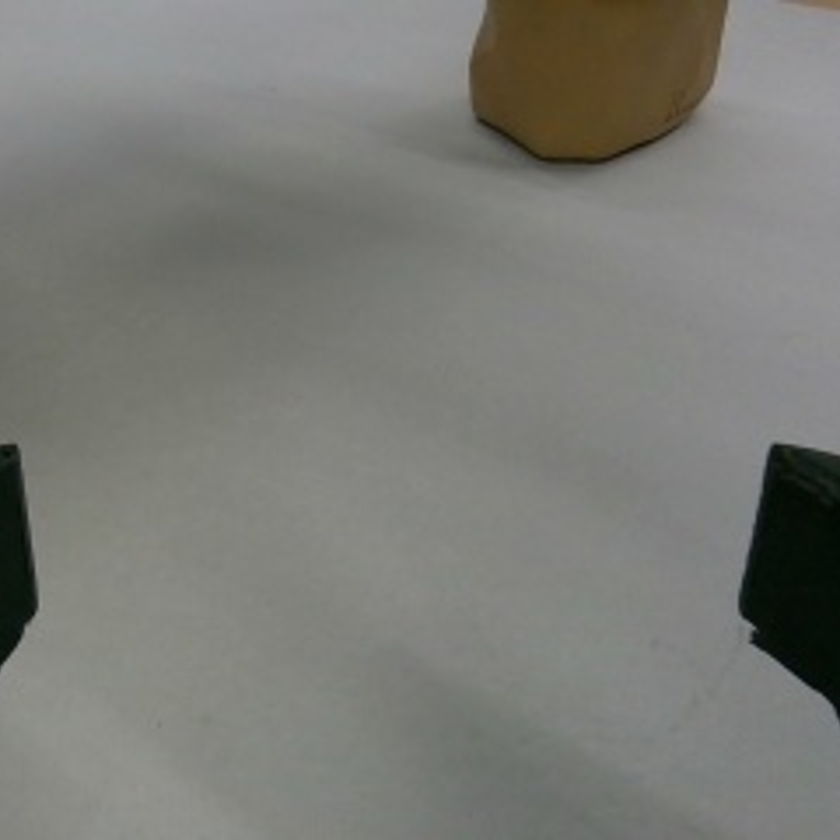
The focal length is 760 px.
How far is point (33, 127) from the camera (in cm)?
30.9
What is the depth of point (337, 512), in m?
0.174
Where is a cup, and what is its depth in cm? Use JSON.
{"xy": [596, 68], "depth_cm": 23.4}
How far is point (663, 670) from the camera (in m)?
0.144
